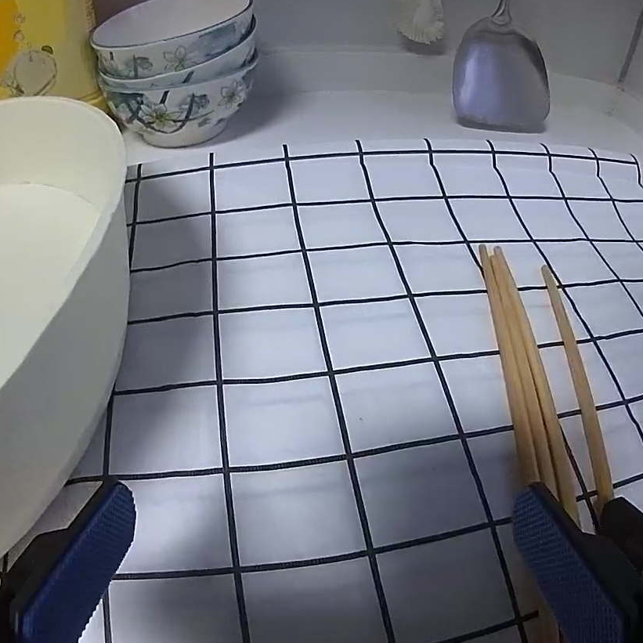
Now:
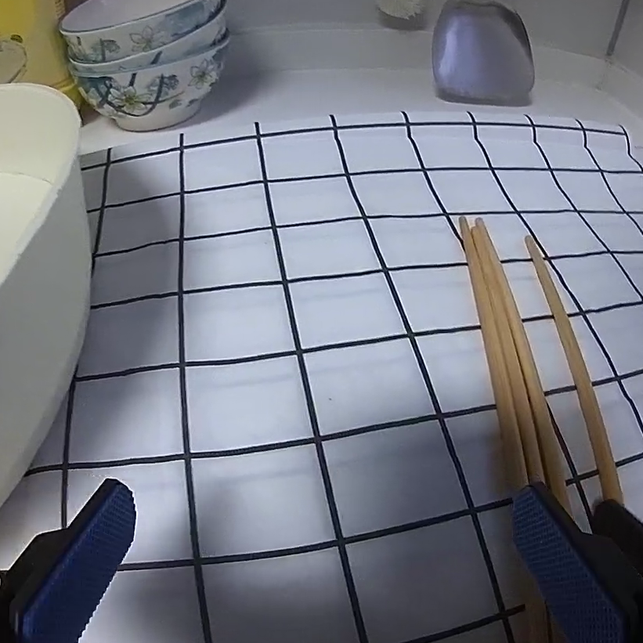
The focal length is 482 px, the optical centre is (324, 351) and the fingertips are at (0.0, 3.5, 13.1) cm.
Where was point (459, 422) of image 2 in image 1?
[479, 442]
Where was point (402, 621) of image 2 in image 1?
[423, 625]
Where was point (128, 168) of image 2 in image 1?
[159, 185]
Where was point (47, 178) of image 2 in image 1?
[80, 192]
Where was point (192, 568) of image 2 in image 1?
[232, 577]
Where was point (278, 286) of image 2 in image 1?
[309, 308]
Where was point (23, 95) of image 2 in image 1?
[59, 108]
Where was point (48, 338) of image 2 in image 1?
[96, 354]
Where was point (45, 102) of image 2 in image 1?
[82, 117]
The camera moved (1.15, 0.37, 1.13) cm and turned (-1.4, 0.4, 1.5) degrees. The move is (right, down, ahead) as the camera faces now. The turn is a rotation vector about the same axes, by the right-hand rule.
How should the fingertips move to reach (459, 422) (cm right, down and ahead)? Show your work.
Same point in image 1: (479, 442)
Lens distortion: too large to triangulate
Estimated depth ~ 17.6 cm
Right of the camera ~ 5.1 cm
Down from the camera ~ 2.7 cm
Offset = (right, down, depth) - fingertips = (5.1, 2.7, 17.6) - (0.0, 3.5, 13.1) = (5.1, -0.8, 4.5) cm
Between the fingers? no
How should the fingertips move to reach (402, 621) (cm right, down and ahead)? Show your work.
Same point in image 1: (423, 625)
Lens distortion: too large to triangulate
Estimated depth ~ 13.3 cm
Right of the camera ~ 2.5 cm
Down from the camera ~ 8.5 cm
Offset = (right, down, depth) - fingertips = (2.5, 8.5, 13.3) - (0.0, 3.5, 13.1) = (2.5, 5.0, 0.2) cm
Between the fingers? no
